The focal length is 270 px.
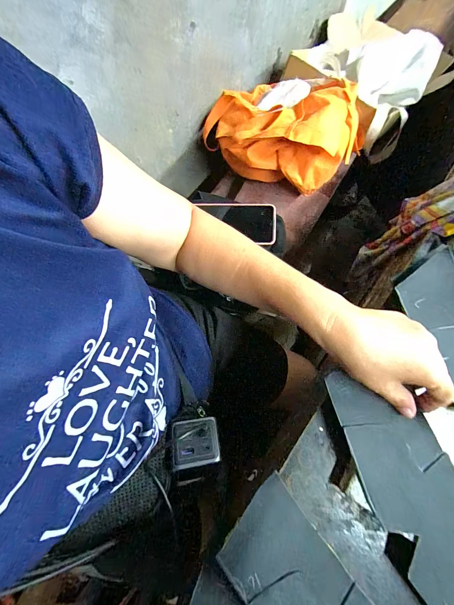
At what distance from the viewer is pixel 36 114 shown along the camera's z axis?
0.14 metres

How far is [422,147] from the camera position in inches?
24.42

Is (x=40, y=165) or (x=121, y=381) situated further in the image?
(x=121, y=381)

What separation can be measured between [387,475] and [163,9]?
2.153 ft

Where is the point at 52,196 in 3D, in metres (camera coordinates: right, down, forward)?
(-0.105, -0.065, 0.164)

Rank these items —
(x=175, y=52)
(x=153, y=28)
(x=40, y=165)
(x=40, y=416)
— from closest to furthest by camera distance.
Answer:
(x=40, y=165), (x=40, y=416), (x=153, y=28), (x=175, y=52)

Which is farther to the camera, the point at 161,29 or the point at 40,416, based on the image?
the point at 161,29

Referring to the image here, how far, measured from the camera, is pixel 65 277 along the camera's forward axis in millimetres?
182

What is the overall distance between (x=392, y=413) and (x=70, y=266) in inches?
12.13

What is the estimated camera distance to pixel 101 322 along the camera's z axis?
21.0 centimetres

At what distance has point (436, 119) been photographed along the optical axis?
587mm

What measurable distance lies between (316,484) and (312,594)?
3.07 inches

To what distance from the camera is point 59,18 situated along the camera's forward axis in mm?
305

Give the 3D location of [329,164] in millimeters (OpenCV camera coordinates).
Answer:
(189, -255, 478)

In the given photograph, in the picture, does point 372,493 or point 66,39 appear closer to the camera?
point 372,493

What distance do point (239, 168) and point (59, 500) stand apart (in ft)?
1.81

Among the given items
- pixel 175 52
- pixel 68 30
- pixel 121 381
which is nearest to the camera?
pixel 121 381

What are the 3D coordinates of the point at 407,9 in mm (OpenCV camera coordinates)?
(587, -953, 810)

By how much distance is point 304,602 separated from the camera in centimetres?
24.2

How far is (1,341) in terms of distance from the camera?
0.15m

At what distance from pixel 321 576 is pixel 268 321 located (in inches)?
13.77

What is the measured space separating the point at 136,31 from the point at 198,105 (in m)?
0.18

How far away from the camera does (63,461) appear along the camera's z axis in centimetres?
20.4
